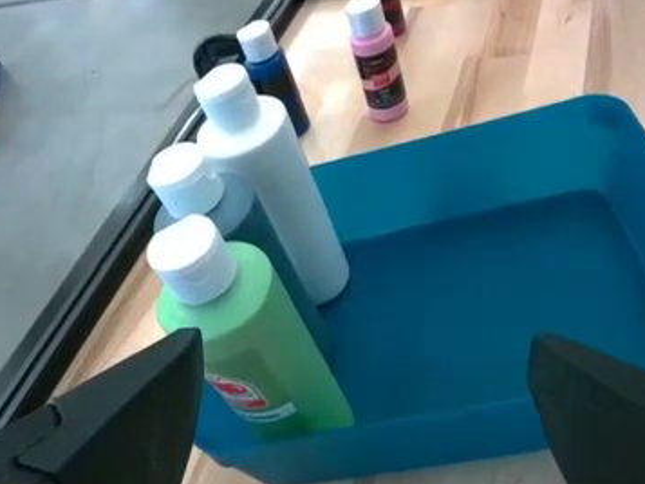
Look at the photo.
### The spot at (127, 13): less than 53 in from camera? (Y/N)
N

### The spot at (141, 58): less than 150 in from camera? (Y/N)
Y

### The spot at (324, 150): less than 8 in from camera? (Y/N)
N

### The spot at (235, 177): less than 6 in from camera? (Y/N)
N

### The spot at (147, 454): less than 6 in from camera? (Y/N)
Y

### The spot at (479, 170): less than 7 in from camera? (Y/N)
N

